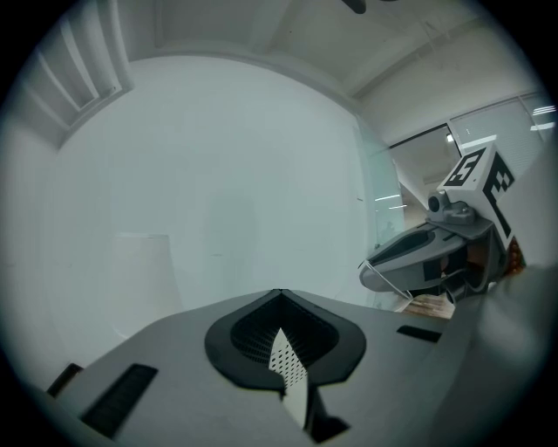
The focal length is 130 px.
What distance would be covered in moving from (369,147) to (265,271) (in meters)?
1.53

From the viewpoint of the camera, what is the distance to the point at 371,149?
113.4 centimetres

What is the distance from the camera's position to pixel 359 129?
1.06 m

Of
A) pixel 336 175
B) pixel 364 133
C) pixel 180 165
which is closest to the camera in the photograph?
pixel 180 165

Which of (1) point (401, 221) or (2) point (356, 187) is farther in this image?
(1) point (401, 221)

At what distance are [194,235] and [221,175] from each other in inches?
11.81

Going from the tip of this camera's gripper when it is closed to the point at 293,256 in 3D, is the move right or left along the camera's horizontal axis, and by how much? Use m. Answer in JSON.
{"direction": "right", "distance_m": 0.070}

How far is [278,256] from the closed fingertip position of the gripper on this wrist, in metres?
0.56

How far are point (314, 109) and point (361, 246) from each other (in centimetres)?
122.4

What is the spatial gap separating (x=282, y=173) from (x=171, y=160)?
571mm

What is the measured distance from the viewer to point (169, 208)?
0.47m

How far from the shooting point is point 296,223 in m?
0.72

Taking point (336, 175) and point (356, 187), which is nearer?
point (336, 175)

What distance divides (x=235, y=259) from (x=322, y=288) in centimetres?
56.2

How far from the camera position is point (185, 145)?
51.0 centimetres

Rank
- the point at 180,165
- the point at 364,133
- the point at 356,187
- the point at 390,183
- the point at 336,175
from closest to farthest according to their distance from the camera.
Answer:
the point at 180,165, the point at 336,175, the point at 356,187, the point at 364,133, the point at 390,183

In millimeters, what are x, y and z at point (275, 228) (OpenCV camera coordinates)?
(-19, 20, 667)

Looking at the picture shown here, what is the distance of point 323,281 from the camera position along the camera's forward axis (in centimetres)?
76.7

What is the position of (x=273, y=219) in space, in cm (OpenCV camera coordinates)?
(-2.8, -2.4, 66.7)

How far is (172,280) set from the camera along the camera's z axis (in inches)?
8.08

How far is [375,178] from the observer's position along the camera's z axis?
109.7 cm

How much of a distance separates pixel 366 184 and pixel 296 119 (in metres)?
0.83

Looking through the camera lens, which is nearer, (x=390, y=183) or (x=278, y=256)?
(x=278, y=256)

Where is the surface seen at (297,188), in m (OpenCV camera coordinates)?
(0.110, -0.210, 0.744)

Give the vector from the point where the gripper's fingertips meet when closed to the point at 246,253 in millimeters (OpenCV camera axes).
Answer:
(-160, 84, 488)

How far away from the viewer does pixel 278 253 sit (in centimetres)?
66.3

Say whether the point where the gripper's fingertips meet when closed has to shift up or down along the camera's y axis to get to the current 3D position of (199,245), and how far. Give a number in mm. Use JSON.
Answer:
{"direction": "down", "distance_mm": 40}
